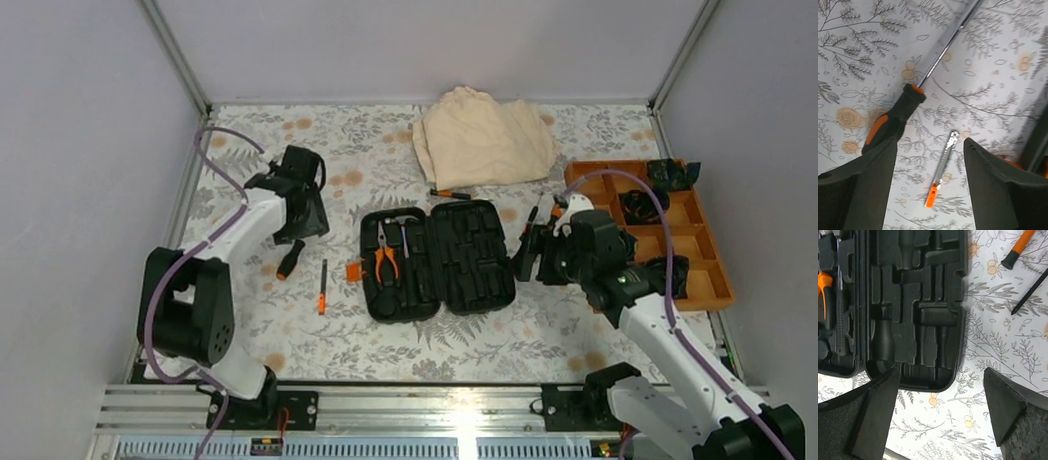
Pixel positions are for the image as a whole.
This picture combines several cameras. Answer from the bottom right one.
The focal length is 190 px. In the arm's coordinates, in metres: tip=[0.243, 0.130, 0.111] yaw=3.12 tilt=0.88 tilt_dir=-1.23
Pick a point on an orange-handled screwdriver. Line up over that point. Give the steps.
Orange-handled screwdriver: at (1019, 247)
Going straight down, the gripper lands at: (972, 356)
Offset right in the picture: about 0.053 m
Offset up in the picture: about 0.124 m
Picture right, in the arm's axes = (cos(yaw), sin(yaw)) = (cos(3.12), sin(3.12)) = (-1.000, 0.022)
Picture up, in the arm's axes = (-sin(yaw), cos(yaw)) = (-0.022, -1.000)
Move = offset right * picture right + offset up * picture up = 0.053 * (-1.000, 0.022) + 0.124 * (-0.022, -1.000) = (-0.056, -0.123) m
New position = tip + move = (0.243, 0.130) + (-0.056, -0.123) = (0.187, 0.007) m
Length of the move = sqrt((-0.056)^2 + (-0.123)^2) = 0.135 m
Lined up already (within 0.02 m)? 0.135 >= 0.02, so no
